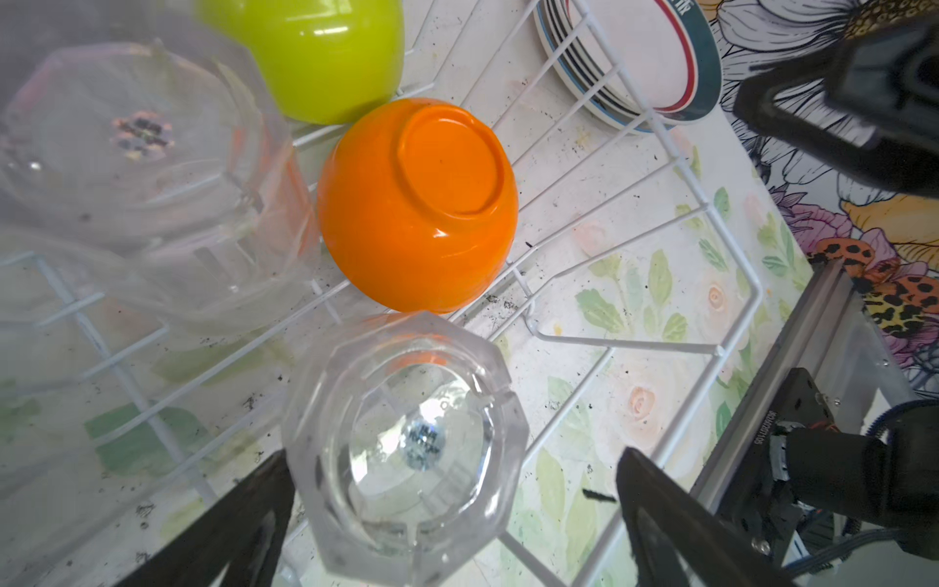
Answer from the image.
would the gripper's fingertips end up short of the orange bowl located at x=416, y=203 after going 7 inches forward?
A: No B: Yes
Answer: A
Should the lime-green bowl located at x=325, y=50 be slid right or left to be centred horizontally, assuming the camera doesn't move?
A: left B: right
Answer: B
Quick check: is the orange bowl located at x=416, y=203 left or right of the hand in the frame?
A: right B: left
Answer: B
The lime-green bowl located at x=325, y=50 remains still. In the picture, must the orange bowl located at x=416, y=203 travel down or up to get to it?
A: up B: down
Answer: A
